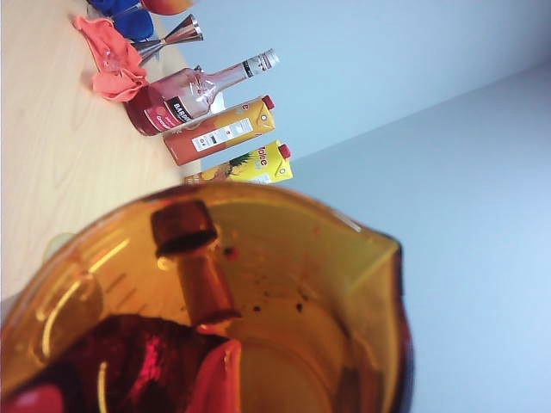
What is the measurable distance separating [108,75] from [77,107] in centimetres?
10.5

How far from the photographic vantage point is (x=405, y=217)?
81.46 inches

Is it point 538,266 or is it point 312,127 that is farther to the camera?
point 312,127

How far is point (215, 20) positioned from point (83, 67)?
4.165 feet

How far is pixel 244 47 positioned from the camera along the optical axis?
1886 millimetres

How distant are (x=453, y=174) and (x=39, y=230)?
2.112m

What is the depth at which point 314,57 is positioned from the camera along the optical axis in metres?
2.016

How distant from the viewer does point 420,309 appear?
175.7cm

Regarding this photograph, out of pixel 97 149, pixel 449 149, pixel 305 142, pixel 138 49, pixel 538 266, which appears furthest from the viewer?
pixel 305 142

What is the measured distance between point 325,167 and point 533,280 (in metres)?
1.275

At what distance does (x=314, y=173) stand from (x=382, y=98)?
1.985 feet

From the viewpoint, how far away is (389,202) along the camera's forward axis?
216.2cm

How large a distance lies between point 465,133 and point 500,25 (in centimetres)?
59.1

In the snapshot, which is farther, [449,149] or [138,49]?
[449,149]

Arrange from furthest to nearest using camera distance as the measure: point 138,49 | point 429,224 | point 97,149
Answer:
point 429,224 → point 138,49 → point 97,149

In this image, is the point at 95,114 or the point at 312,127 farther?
the point at 312,127

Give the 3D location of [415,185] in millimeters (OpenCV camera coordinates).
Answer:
(749, -110, 2177)

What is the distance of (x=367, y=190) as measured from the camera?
226.7cm

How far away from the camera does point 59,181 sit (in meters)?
0.479

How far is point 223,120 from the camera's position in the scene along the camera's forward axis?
835 millimetres

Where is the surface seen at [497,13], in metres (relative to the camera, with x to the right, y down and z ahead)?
(1.132, -1.003, 2.048)

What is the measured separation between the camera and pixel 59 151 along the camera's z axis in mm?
501

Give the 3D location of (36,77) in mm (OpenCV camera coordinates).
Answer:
(-318, -167, 512)
